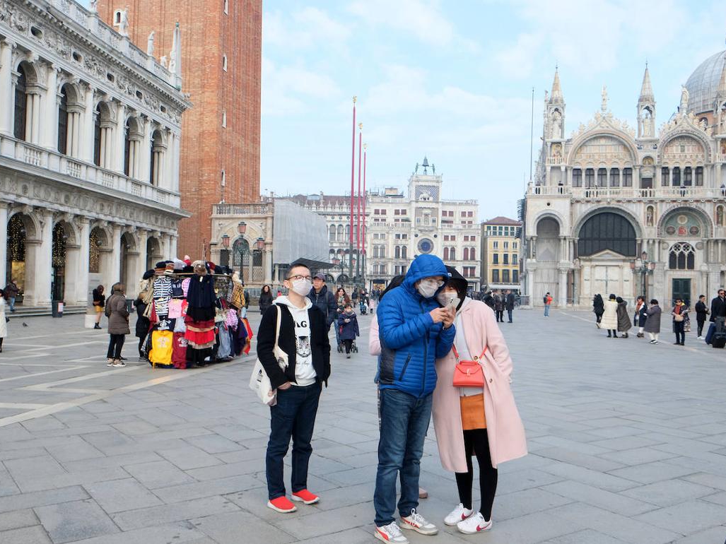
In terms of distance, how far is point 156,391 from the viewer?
8834mm

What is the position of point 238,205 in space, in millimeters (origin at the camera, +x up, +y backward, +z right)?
(4526, -44621, -8437)

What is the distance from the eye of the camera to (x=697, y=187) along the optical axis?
47.0 m

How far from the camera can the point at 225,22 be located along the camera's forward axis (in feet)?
145

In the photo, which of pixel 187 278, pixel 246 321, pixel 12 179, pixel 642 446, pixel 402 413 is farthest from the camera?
pixel 12 179

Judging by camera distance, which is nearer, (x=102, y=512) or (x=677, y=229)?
(x=102, y=512)

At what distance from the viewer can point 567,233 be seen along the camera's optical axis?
47.4m

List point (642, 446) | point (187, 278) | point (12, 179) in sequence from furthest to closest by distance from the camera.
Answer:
point (12, 179) > point (187, 278) > point (642, 446)

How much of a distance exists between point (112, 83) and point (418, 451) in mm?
30174

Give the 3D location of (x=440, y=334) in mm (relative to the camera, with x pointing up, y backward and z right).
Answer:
(-380, -3992, 472)

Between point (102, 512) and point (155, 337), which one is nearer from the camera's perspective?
point (102, 512)

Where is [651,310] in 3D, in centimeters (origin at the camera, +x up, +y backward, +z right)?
(-112, -1913, 838)

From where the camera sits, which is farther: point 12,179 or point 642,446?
point 12,179

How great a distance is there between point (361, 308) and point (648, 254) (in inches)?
889

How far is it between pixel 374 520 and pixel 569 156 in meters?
47.8

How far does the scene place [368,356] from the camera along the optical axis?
14.5 metres

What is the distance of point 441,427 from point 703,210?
4899 centimetres

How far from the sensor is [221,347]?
12.4 meters

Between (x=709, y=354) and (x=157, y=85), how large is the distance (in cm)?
2873

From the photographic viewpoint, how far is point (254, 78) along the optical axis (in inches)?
1973

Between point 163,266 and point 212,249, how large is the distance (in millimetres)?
34041

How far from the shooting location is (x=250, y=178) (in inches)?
1975

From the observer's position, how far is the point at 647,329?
1886cm
